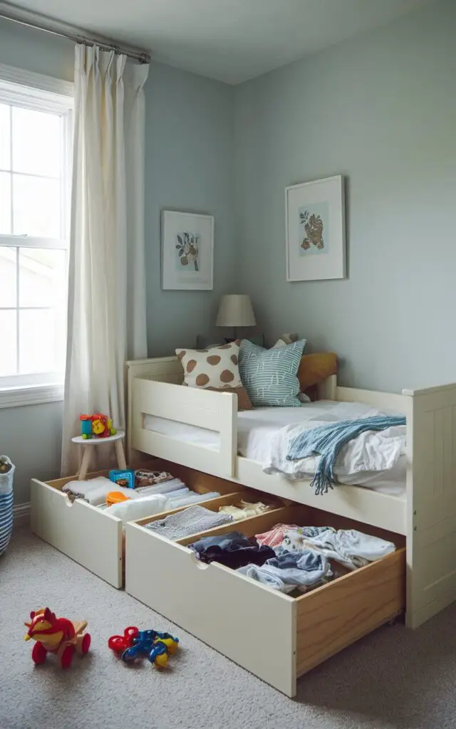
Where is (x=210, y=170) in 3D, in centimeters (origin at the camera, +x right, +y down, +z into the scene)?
(-11, -119, 375)

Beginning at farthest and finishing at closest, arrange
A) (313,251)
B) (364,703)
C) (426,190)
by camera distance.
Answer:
(313,251) → (426,190) → (364,703)

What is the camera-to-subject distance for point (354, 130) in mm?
3191

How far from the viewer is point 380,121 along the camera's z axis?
307 centimetres

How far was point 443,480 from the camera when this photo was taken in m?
2.18

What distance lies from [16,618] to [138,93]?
2611mm

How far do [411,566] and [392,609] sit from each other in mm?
156

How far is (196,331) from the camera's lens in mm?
3746

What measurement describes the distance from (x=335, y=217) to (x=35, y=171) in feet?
5.17

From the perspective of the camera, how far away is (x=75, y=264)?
3.10 m

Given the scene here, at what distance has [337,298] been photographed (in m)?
3.35

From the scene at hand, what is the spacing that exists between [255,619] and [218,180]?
2.76 metres

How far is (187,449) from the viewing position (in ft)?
9.44

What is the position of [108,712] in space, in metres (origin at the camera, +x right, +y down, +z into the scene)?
(-0.32, 0.93, 1.64)

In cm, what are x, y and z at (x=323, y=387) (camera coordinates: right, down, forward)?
(52, 13, 332)

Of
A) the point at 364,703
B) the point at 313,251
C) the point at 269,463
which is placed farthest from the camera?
the point at 313,251

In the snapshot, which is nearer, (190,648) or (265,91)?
(190,648)

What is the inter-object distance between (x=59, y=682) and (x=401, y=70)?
116 inches

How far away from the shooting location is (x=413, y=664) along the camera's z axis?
1.86m

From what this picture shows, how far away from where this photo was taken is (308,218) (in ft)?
11.2

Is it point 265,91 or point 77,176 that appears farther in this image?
point 265,91

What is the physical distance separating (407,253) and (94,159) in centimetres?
163

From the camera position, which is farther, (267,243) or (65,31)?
(267,243)
